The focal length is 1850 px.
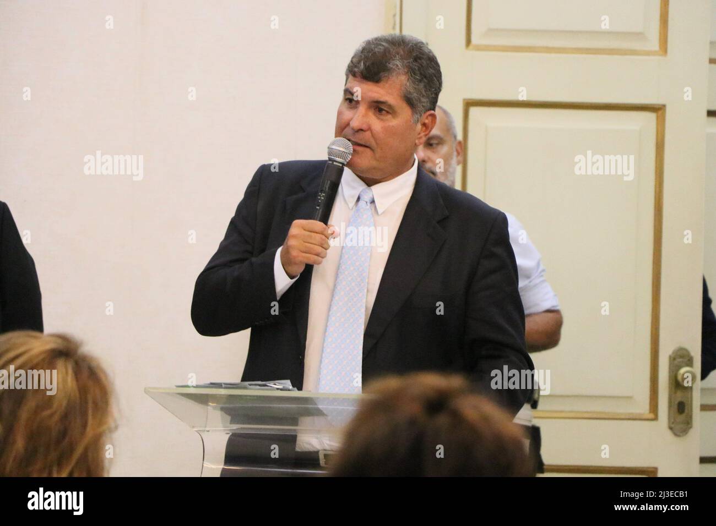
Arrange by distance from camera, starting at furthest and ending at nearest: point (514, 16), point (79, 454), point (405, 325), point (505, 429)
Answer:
point (514, 16), point (405, 325), point (79, 454), point (505, 429)

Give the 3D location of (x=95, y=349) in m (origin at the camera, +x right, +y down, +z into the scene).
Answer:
(-1.11, 0.36, 7.79)

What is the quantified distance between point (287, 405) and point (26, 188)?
4702 millimetres

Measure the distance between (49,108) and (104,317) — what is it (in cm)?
91

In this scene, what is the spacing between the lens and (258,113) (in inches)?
305

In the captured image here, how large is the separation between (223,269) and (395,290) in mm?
460

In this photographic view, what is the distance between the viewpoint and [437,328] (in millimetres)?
4859

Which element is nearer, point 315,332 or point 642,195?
point 315,332

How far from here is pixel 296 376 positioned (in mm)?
4785

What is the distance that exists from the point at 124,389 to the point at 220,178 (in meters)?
0.98

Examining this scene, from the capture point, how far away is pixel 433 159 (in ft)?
22.8

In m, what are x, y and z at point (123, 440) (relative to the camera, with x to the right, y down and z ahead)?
(-0.98, 0.75, 7.75)

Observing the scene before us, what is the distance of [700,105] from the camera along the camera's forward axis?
24.8 feet

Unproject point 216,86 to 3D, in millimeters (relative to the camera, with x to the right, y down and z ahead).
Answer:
(-594, -743, 7766)

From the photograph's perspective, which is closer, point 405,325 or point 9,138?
point 405,325

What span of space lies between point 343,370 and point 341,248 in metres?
0.45

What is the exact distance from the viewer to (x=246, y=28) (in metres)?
7.73

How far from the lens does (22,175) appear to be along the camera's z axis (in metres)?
7.79

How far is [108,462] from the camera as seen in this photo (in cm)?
363

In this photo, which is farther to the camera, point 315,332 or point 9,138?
point 9,138

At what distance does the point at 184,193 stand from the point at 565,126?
5.32 feet

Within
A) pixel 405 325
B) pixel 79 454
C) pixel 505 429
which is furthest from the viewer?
pixel 405 325

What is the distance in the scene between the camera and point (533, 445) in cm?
645
